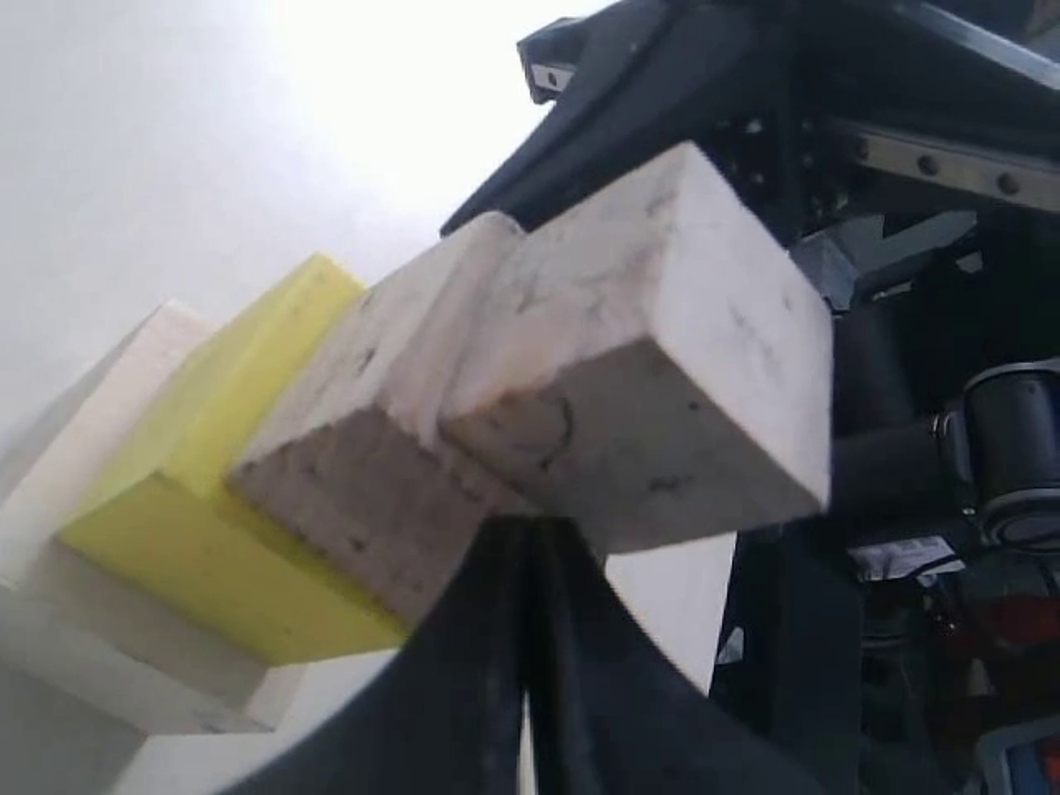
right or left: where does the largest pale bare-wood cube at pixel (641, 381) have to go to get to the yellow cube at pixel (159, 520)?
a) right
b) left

b

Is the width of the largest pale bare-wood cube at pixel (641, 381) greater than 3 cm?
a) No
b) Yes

b

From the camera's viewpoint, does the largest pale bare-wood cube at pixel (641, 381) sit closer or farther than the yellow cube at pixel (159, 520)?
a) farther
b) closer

b

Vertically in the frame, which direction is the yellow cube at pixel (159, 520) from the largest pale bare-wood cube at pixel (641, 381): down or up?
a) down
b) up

a

